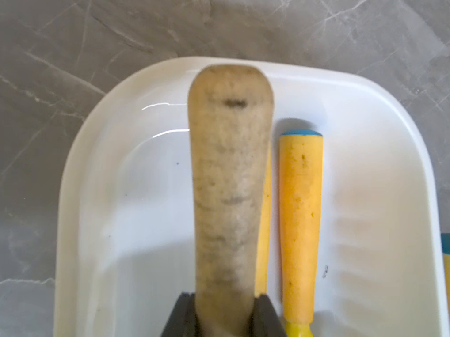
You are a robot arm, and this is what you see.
Could you tell me the width of the wooden handle at (x=299, y=143) in cm? Roughly is fine. Digits only.
2
How far does the camera sit from the wooden handle at (x=299, y=143) in cm? Roughly is fine. Digits only.
17
